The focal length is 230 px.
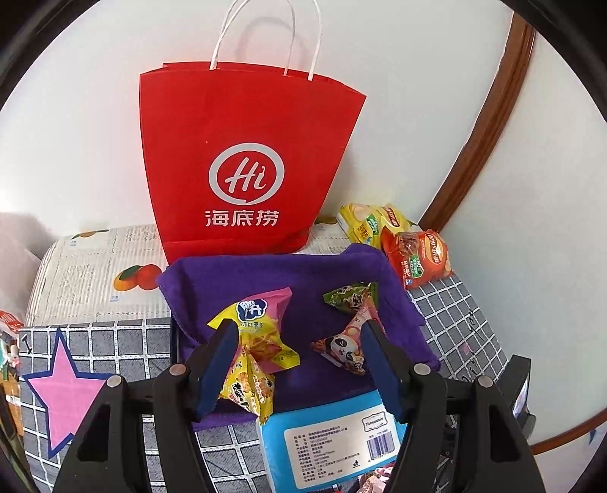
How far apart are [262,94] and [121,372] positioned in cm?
33.5

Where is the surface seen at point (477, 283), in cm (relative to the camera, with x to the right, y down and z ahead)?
(52.0, 5.8, 53.1)

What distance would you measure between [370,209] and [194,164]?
0.346 metres

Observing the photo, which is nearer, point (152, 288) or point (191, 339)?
point (191, 339)

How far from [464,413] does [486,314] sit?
66.5 cm

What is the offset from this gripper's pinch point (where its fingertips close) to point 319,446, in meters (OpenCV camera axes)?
(0.018, 0.129, 0.029)

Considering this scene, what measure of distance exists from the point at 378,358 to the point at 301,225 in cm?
26.7

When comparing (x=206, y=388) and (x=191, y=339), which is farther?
(x=191, y=339)

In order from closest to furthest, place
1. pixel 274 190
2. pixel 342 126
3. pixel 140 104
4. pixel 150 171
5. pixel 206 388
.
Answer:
pixel 206 388
pixel 140 104
pixel 150 171
pixel 342 126
pixel 274 190

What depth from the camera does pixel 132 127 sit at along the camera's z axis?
220mm

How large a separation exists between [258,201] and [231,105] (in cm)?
12.6

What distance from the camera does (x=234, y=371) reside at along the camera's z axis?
18.5 cm

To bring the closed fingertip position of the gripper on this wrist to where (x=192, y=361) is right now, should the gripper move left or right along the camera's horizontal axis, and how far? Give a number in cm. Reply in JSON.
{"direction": "left", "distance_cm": 4.1}

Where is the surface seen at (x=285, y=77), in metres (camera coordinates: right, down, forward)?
(-0.012, -0.166, 0.159)

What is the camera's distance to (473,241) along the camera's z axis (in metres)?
0.532

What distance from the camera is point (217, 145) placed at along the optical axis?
0.196 m

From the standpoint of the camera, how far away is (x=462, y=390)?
0.061 metres

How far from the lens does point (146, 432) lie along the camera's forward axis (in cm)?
15.9

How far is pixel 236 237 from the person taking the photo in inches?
12.38

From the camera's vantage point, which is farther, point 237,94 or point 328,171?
point 328,171

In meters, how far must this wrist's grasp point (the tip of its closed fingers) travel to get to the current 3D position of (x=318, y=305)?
0.201

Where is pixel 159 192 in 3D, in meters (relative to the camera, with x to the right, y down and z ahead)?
(-0.156, -0.079, 0.217)

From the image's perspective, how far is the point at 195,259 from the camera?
11.44 inches

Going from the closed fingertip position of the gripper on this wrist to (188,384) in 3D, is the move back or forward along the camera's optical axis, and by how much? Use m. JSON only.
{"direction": "back", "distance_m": 0.065}

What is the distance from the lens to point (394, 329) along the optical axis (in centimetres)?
32.5

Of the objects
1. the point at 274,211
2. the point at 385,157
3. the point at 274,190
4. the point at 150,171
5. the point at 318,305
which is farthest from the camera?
the point at 385,157

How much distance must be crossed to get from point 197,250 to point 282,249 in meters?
0.132
